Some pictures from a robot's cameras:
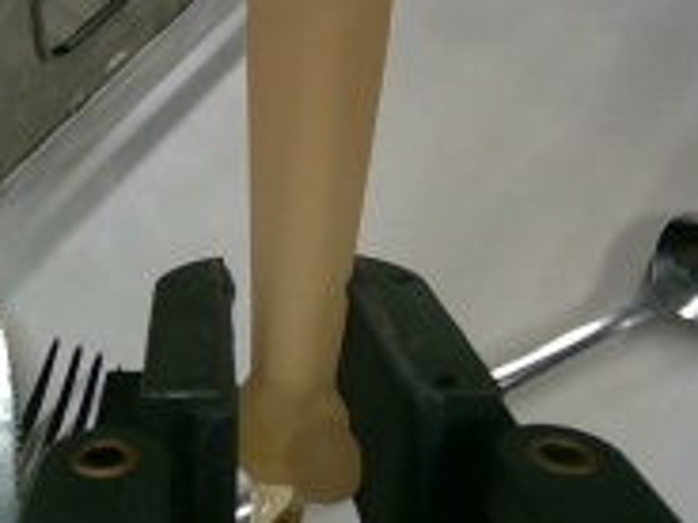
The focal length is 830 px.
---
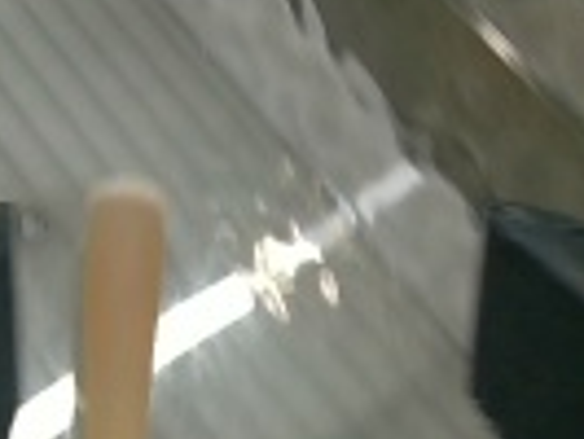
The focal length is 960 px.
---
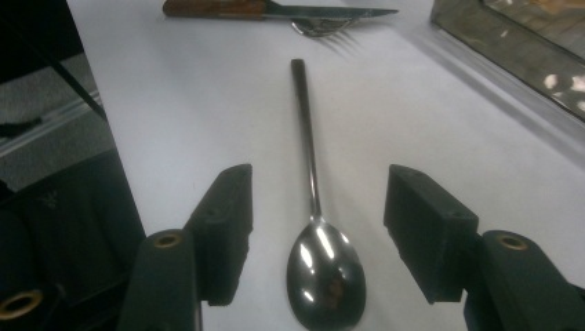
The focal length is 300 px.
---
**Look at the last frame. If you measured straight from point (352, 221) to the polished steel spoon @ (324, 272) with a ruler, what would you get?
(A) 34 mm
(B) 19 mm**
A

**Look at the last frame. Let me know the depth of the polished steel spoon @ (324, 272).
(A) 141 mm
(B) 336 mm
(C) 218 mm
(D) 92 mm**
A

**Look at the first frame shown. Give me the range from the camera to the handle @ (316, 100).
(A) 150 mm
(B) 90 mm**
B

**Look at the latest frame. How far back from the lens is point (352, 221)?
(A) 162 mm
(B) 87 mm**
A

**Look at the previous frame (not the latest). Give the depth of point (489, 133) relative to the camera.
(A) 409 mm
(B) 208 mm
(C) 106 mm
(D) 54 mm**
B

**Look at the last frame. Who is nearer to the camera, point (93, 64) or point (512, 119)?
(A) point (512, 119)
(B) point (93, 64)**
A

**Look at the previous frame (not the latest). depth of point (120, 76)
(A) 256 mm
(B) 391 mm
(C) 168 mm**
A

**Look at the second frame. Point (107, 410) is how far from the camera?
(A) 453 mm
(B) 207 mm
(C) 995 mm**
B

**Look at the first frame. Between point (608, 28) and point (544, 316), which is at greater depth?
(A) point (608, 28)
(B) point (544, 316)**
A

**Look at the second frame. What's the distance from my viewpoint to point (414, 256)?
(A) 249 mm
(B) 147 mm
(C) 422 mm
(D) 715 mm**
A

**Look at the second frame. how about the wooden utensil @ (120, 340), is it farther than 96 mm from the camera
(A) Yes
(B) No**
A

